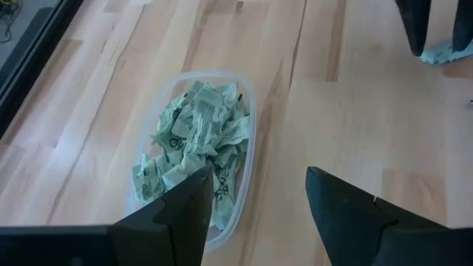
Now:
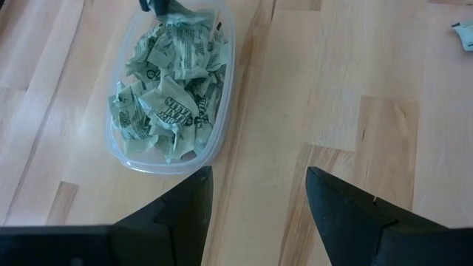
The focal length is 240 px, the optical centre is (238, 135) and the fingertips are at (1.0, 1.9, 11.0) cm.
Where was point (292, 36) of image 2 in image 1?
[310, 105]
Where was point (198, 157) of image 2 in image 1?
[223, 232]
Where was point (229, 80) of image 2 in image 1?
[251, 147]
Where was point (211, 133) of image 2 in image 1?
[236, 201]
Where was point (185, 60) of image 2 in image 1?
[200, 135]
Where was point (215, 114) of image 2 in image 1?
[235, 182]
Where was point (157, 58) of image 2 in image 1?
[180, 128]
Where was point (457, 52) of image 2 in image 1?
out of view
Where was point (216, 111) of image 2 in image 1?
[237, 180]
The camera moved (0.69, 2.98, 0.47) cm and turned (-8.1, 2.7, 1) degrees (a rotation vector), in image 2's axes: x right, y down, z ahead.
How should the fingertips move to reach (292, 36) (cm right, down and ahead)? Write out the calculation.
Match in image 1: (310, 105)
Lens distortion: small
Without the rotation = (310, 105) rotated by (8.1, -2.7, -1) degrees = (299, 69)
Disparity in y = 69 - 36 = 33 px
Pixels from centre = 69 - 135 = -66 px
Depth = (focal length * move down - pixels from centre * move ahead) / disparity = (240 * 2.98 - (-66) * 0.47) / 33 = (715.2 - (-31.02)) / 33 = 746.22 / 33 = 22.6 cm
Right of the camera = (x - centre x) * depth / focal length = (292 - 238) * 22.6 / 240 = 5.1 cm
Down from the camera = (y - centre y) * depth / focal length = (36 - 135) * 22.6 / 240 = -9.3 cm
From the fingertips = (right, down, depth) - fingertips = (5.1, -9.3, 22.6) - (1.0, 1.9, 11.0) = (4.1, -11.2, 11.6) cm
Would the fingertips close on that exact spot? no
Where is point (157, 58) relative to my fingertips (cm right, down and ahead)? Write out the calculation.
Match in image 1: (180, 128)
Lens distortion: small
Without the rotation = (180, 128) rotated by (8.1, -2.7, -1) degrees = (167, 95)
Disparity in y = 95 - 58 = 37 px
Pixels from centre = 95 - 135 = -40 px
Depth = (focal length * move down - pixels from centre * move ahead) / disparity = (240 * 2.98 - (-40) * 0.47) / 37 = (715.2 - (-18.8)) / 37 = 734 / 37 = 19.8 cm
Right of the camera = (x - centre x) * depth / focal length = (157 - 238) * 19.8 / 240 = -6.7 cm
Down from the camera = (y - centre y) * depth / focal length = (58 - 135) * 19.8 / 240 = -6.4 cm
From the fingertips = (right, down, depth) - fingertips = (-6.7, -6.4, 19.8) - (1.0, 1.9, 11.0) = (-7.7, -8.3, 8.8) cm
Would the fingertips close on that exact spot? no
